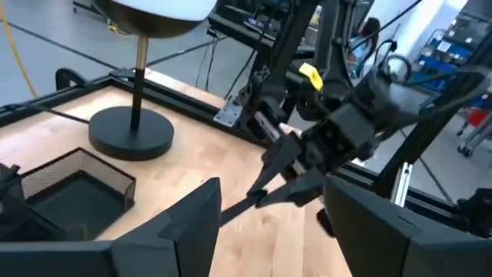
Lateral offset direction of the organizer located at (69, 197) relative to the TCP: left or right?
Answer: Left.
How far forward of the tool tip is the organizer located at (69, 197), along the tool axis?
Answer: 19.9 cm.
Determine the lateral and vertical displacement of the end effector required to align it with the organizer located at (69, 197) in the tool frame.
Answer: 26.0 cm to the left and 13.6 cm down.
